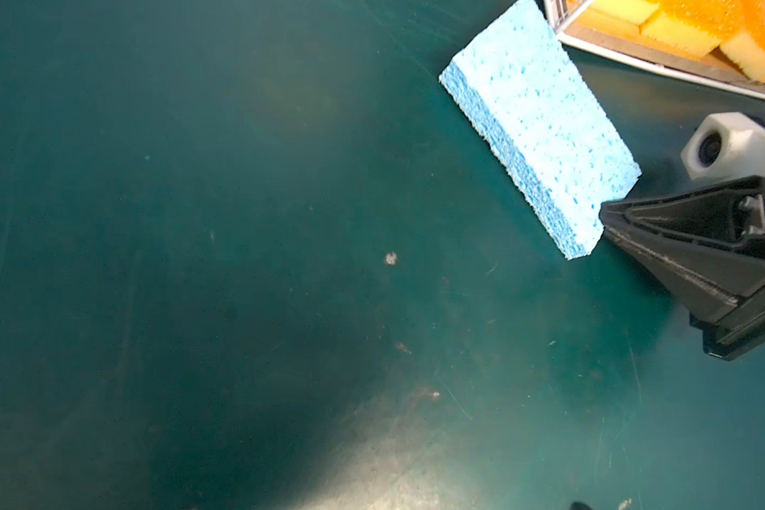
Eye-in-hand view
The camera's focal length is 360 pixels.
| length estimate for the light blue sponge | 0.105 metres. |
